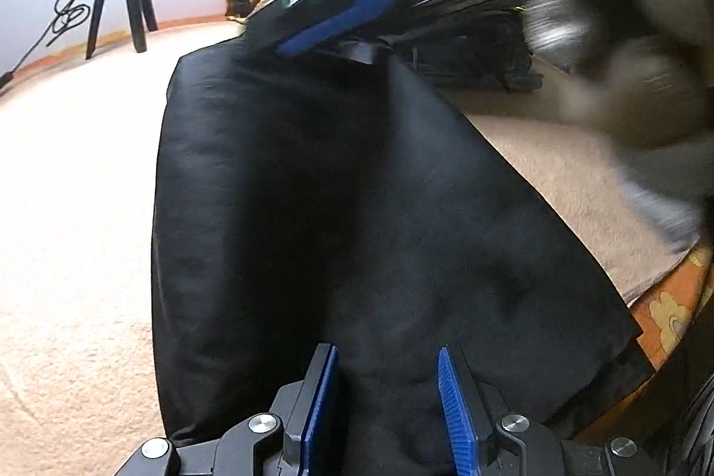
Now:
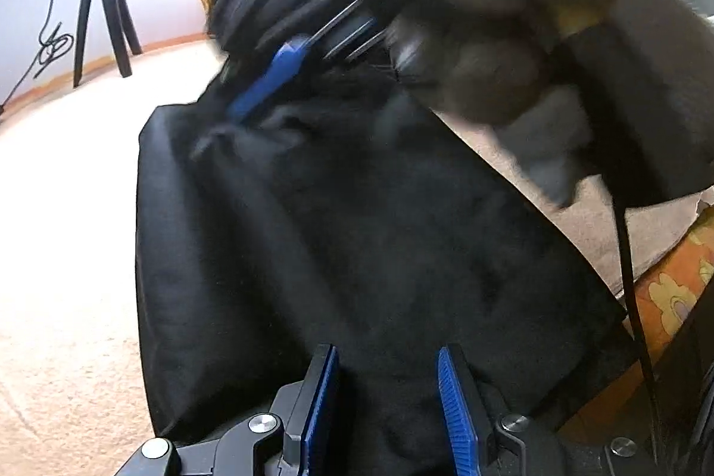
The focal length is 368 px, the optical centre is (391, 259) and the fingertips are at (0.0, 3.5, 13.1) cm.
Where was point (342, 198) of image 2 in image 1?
[370, 192]
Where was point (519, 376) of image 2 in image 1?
[533, 386]
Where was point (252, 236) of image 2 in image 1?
[276, 229]
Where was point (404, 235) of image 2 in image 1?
[430, 236]
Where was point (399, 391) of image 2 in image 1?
[413, 394]
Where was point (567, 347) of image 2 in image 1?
[584, 360]
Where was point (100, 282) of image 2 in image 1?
[108, 261]
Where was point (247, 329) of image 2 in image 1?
[268, 328]
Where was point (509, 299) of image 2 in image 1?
[529, 308]
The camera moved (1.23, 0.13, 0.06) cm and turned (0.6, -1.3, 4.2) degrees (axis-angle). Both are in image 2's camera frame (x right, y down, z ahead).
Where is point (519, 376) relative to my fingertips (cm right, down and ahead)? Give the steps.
Same point in image 1: (533, 386)
Lens distortion: too large to triangulate
Depth ≈ 12.8 cm
Right of the camera ≈ 4.9 cm
Down from the camera ≈ 4.4 cm
Offset = (right, down, depth) − fingertips = (4.9, 4.4, 12.8) − (0.0, 3.5, 13.1) = (4.9, 0.9, -0.3) cm
Between the fingers? maybe
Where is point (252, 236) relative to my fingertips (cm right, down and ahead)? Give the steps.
Same point in image 1: (276, 229)
Lens distortion: too large to triangulate
Depth ≈ 15.1 cm
Right of the camera ≈ -6.0 cm
Down from the camera ≈ -1.0 cm
Offset = (right, down, depth) − fingertips = (-6.0, -1.0, 15.1) − (0.0, 3.5, 13.1) = (-6.0, -4.5, 2.0) cm
Between the fingers? no
